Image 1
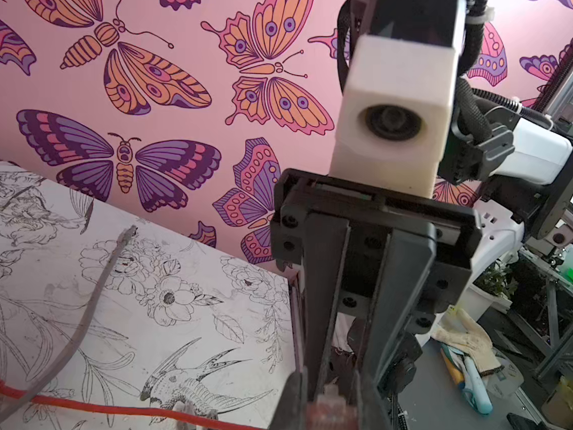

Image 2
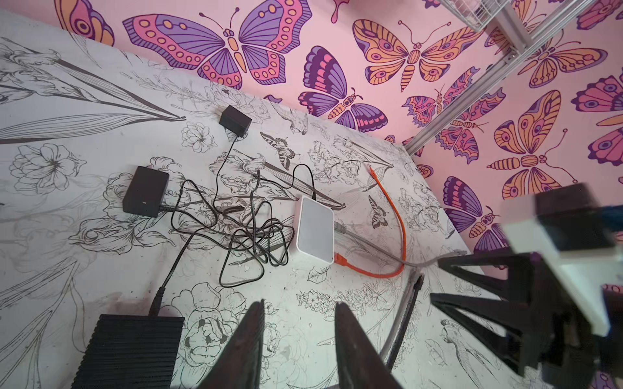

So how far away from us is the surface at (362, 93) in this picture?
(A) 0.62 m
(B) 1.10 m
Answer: A
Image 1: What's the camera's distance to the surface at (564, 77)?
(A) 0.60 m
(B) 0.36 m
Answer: A
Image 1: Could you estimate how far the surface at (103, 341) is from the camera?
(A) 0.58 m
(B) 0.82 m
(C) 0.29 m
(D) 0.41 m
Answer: D
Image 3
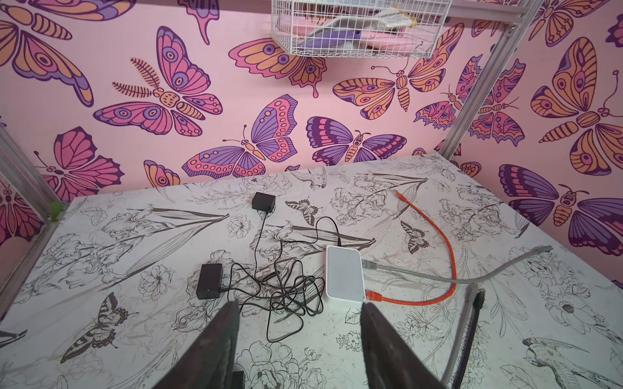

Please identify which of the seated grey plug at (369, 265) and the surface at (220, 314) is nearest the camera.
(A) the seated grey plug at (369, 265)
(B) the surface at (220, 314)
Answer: B
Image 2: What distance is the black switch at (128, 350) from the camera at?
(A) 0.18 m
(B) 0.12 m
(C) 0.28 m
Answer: A
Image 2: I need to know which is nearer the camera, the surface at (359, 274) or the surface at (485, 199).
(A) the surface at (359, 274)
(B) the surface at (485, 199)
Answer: A
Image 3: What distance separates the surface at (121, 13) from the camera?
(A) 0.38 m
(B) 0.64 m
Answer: A
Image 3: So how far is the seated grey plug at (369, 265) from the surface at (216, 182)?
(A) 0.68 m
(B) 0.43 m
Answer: B
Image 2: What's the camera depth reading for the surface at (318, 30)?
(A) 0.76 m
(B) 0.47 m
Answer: B
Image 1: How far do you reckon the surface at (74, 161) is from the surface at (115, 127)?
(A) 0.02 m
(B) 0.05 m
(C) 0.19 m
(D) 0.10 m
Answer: D
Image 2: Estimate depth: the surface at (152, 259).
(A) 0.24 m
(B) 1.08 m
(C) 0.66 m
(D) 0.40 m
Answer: A
